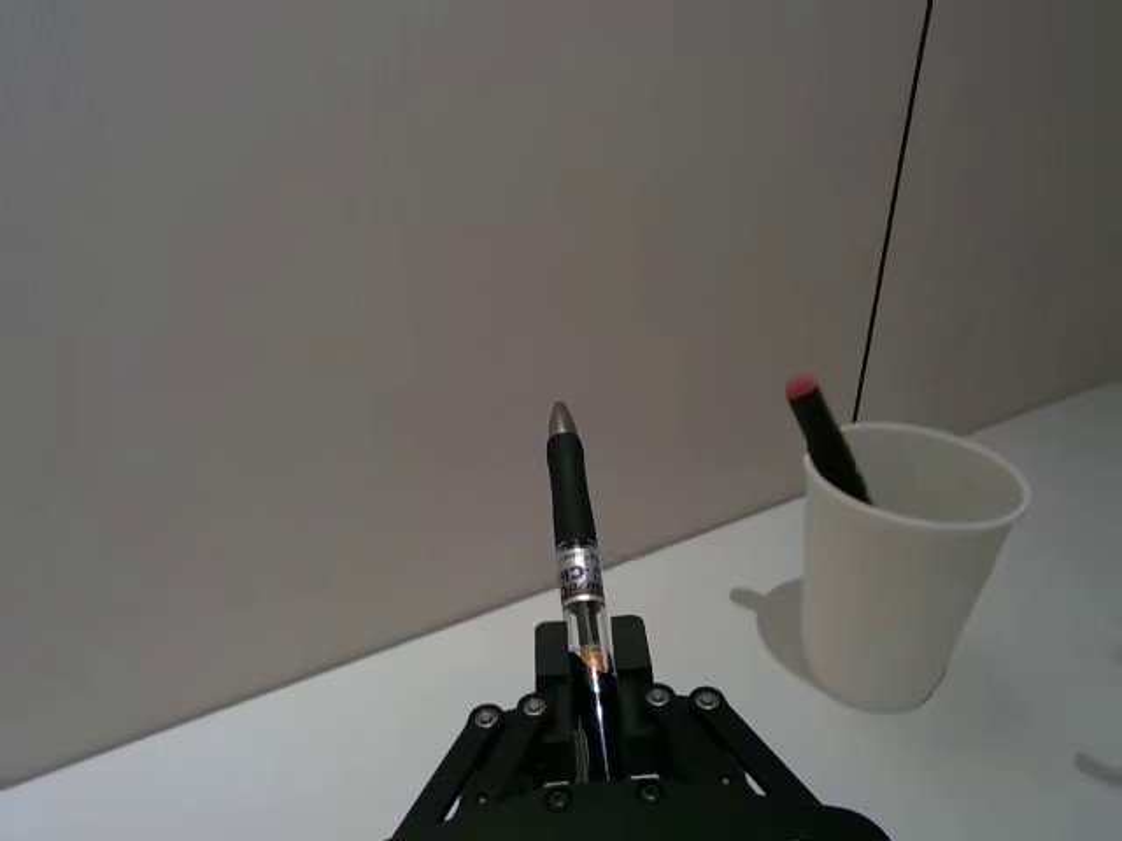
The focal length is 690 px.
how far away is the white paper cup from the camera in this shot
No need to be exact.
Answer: Close to 27 centimetres.
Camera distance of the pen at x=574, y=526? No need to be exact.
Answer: 18 centimetres.
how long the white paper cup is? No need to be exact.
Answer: My estimate is 13 centimetres.
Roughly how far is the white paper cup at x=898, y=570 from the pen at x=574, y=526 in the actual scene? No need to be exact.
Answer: Approximately 16 centimetres.
